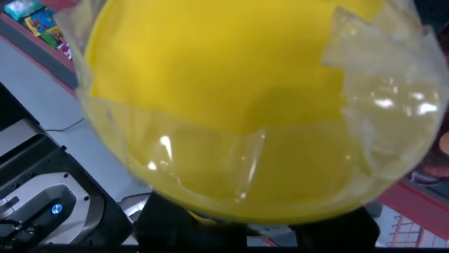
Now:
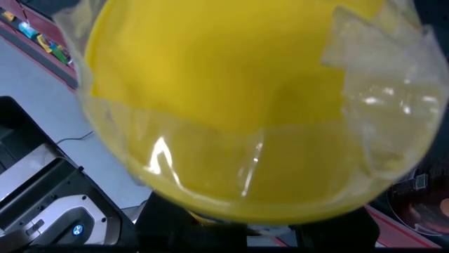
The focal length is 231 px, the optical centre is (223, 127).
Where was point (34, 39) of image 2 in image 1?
[22, 21]
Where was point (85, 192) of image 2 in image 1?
[68, 170]
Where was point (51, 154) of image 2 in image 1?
[31, 129]
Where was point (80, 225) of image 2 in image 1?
[59, 204]
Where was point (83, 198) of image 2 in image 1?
[65, 176]
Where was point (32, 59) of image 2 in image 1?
[17, 46]
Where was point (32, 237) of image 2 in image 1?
[5, 214]
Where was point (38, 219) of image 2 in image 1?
[12, 196]
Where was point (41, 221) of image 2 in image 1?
[16, 199]
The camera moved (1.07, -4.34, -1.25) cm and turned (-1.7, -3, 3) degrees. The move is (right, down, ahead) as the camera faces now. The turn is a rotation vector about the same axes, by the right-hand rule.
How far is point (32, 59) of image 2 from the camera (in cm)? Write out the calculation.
Same point in image 1: (17, 46)
Lens distortion: small
Corrected for the turn = (17, 46) rotated by (1.7, 3, -3) degrees = (32, 52)
Parallax in y = 52 - 59 = -7 px, too small to triangulate
Depth ≈ 189.2 cm
